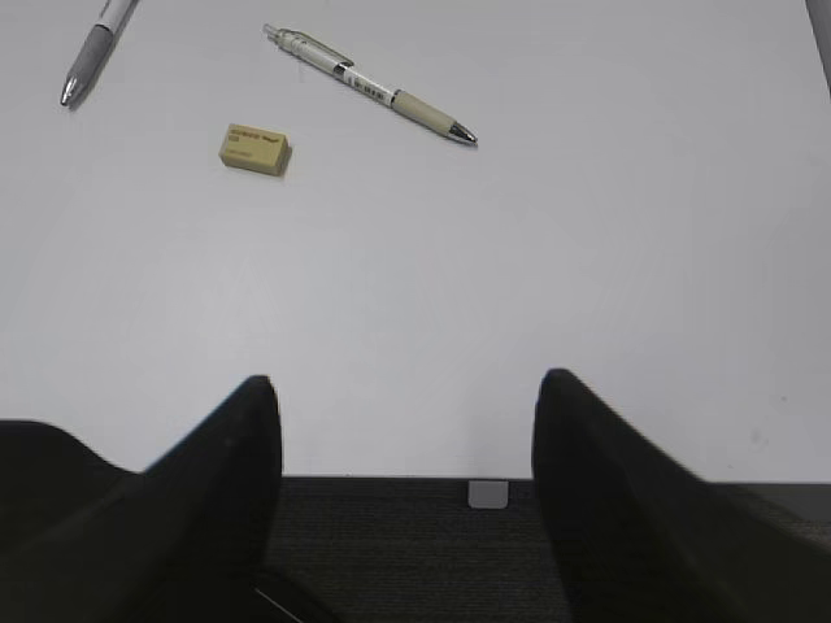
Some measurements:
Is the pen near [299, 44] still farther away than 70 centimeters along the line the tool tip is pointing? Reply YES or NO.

NO

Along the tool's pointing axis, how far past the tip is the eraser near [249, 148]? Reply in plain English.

The gripper's remaining advance to be level with the eraser near [249, 148] is 0.252 meters.

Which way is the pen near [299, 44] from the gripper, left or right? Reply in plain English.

With the gripper as reference, the pen near [299, 44] sits to the left.

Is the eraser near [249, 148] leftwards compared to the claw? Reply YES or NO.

YES

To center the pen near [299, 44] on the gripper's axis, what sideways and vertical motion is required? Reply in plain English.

The sideways and vertical offset from the gripper's axis to the pen near [299, 44] is 0.060 meters to the left and 0.047 meters up.

